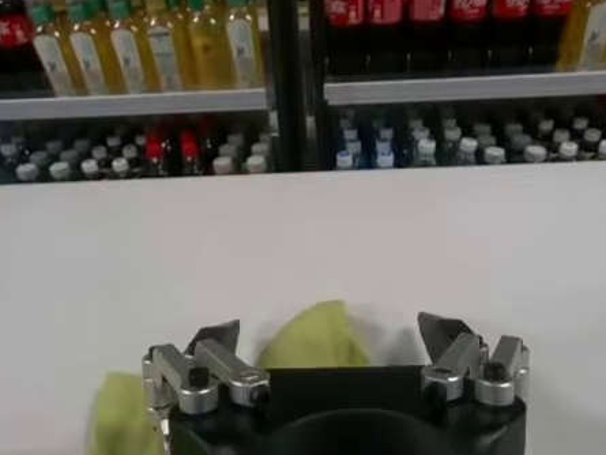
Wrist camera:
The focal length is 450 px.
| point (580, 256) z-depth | 255 mm |
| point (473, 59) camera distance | 799 mm |
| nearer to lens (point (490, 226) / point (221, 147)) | point (490, 226) |
